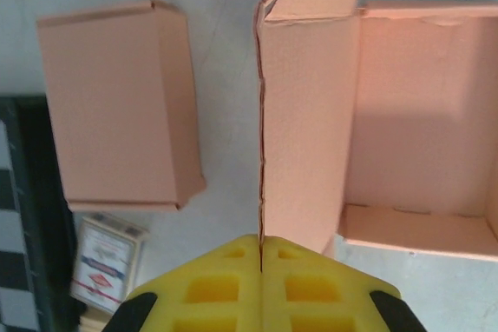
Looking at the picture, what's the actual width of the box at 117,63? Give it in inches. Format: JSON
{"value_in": 4.4}
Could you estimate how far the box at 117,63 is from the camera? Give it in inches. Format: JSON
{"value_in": 9.7}
